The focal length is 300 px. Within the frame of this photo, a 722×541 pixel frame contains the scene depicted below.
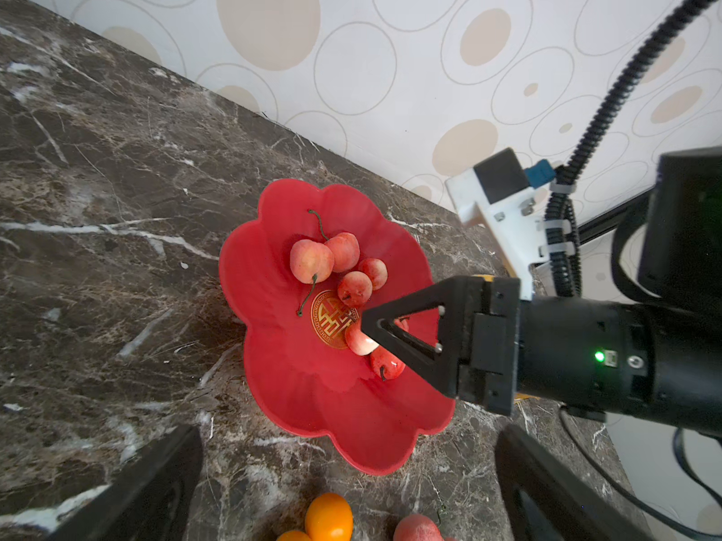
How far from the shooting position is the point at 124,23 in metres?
0.296

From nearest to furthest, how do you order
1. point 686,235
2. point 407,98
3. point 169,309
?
point 686,235, point 169,309, point 407,98

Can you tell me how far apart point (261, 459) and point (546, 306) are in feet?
0.698

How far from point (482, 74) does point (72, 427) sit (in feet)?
1.718

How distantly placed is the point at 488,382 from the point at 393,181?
418mm

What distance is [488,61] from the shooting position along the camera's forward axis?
39.9cm

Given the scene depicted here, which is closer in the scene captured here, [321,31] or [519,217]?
[519,217]

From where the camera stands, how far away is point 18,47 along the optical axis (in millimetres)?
233

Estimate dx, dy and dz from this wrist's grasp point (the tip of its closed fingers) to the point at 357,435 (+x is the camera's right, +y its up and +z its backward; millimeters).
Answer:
(1, -71, -143)

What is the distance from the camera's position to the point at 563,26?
14.93 inches

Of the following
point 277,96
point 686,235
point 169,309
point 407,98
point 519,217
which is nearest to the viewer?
point 686,235

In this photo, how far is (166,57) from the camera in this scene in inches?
12.72

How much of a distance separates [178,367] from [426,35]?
1.360ft

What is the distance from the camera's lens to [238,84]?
1.188 ft

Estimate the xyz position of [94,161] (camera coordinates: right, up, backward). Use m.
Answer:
(-0.214, 0.082, -0.233)

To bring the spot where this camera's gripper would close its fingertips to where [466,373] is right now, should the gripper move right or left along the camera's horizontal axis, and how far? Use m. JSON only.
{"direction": "right", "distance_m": 0.063}

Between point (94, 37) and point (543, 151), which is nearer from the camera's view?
point (94, 37)

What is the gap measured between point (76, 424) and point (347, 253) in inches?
9.09

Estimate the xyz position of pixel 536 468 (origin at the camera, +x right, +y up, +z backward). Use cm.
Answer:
(4.4, -4.7, -7.8)

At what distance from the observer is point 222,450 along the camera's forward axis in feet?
0.674

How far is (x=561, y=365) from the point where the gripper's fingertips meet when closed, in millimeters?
128

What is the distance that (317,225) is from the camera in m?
0.323

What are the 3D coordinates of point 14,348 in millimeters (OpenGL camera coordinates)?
(-198, -42, -164)

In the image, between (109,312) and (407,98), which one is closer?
(109,312)

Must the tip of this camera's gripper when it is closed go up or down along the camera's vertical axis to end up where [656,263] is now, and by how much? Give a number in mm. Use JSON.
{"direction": "up", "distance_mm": 53}

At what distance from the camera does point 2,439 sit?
5.82 inches

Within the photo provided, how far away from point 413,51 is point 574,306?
341mm
